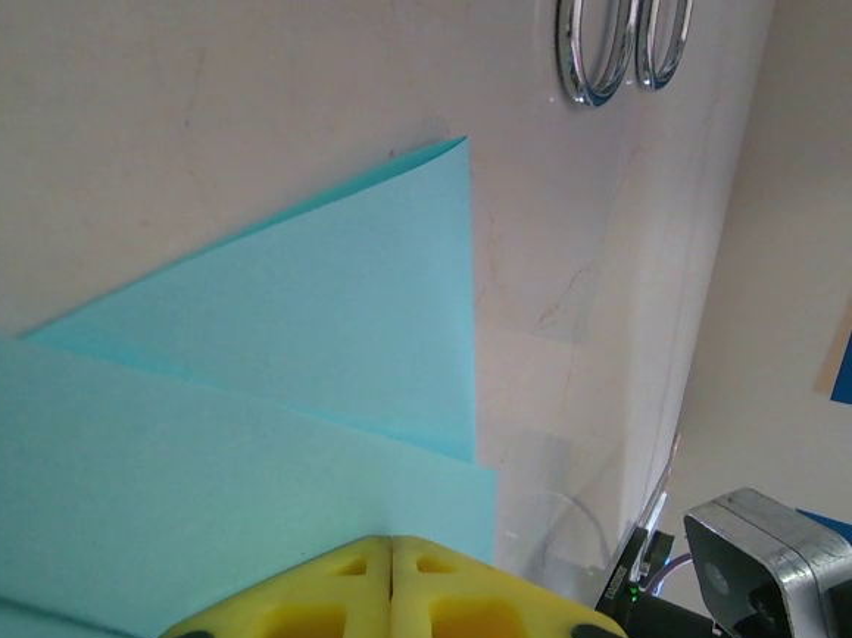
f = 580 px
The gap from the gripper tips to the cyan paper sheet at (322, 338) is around 0.041 m.
